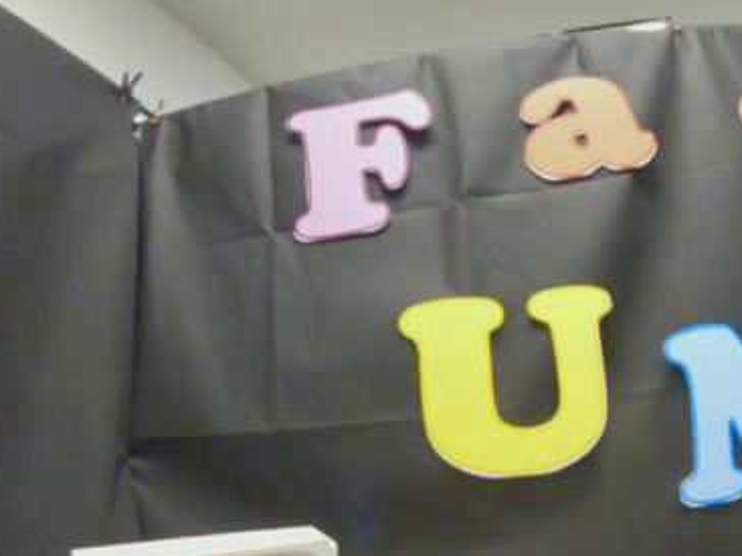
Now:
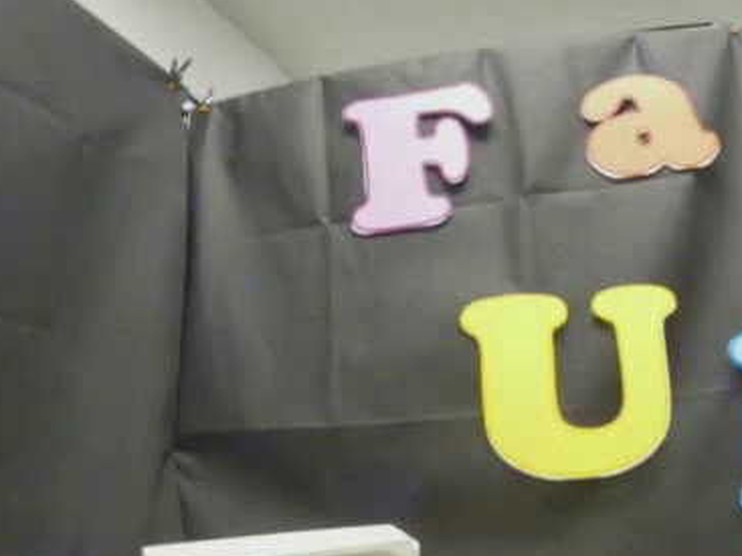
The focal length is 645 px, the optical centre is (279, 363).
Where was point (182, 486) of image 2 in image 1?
[138, 490]
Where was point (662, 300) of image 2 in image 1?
[597, 300]
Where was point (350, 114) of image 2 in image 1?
[294, 124]
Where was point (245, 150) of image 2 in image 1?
[193, 162]
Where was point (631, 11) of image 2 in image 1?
[583, 10]
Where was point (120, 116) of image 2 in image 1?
[72, 132]
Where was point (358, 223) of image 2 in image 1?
[301, 231]
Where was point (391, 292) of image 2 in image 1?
[333, 298]
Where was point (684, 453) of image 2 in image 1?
[622, 450]
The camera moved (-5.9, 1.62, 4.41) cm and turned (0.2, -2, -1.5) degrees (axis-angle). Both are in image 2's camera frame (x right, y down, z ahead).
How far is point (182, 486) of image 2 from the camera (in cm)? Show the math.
In image 1: (138, 490)
Lens distortion: too large to triangulate
Depth by eye ≈ 122.2 cm
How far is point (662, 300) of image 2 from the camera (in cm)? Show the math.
In image 1: (597, 300)
Lens distortion: too large to triangulate
Depth by eye ≈ 94.0 cm
